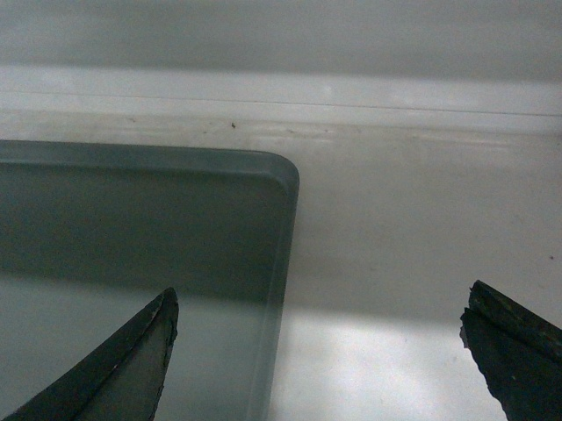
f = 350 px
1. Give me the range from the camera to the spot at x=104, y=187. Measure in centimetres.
28.1 cm
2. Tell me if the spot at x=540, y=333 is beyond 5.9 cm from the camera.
yes
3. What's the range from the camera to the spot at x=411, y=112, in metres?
0.327 m
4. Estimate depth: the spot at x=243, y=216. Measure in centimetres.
24.8 cm
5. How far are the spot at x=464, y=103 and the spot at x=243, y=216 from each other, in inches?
8.9 in
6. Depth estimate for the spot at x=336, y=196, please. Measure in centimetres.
26.7 cm
